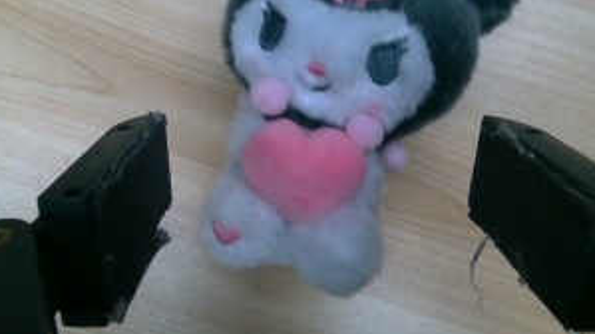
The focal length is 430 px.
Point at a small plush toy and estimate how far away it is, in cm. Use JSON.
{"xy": [321, 114], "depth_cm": 11.3}
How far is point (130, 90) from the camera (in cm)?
15.4
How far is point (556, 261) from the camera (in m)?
0.070
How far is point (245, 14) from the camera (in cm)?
11.9
